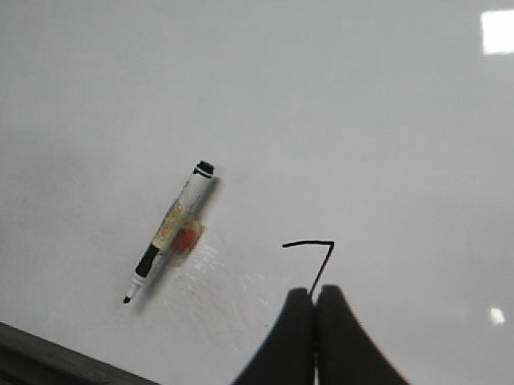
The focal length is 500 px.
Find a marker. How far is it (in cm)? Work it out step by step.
Pixel: (200, 182)
Opposite edges: (125, 302), (211, 164)
Apparent size = √((211 − 125)² + (302 − 164)²) = 163 px
Actual size ≈ 13.8 cm
Depth = focal length × actual size ÷ apparent size = 500 × 13.8 ÷ 163 = 42.3 cm
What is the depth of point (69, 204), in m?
0.505
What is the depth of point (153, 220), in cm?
45.3
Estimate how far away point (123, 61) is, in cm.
50.6
